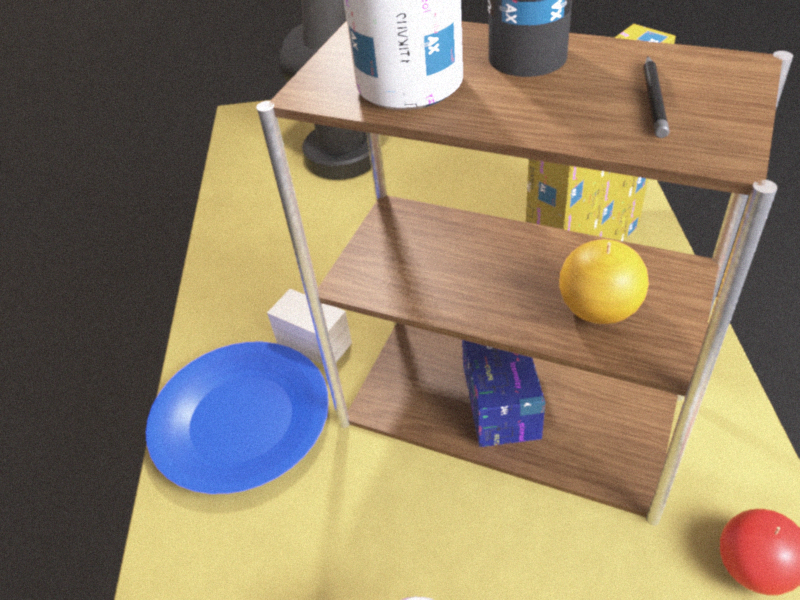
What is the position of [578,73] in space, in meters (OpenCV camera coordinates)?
(0.132, -0.167, 0.540)

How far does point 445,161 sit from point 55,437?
1.178 m

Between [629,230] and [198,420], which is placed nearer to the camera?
[198,420]

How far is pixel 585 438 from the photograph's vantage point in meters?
0.794

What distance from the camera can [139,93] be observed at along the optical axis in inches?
111.56

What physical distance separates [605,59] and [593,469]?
42.2 centimetres

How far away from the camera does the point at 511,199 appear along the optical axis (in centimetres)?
110.0

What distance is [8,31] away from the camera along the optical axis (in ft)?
10.951

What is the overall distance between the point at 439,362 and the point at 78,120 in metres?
2.352

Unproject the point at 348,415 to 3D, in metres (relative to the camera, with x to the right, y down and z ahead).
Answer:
(-0.059, 0.132, 0.837)

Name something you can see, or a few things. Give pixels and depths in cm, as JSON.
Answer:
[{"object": "box", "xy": [503, 395], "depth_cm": 75.8}, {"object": "pen", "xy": [655, 99], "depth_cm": 49.2}]

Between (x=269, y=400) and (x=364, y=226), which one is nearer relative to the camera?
(x=364, y=226)

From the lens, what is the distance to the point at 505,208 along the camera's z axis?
108.7 centimetres

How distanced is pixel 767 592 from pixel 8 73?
3.324 m

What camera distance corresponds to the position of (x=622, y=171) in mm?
465

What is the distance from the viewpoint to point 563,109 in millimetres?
509

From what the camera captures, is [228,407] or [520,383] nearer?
[520,383]

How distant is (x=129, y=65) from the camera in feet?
9.850
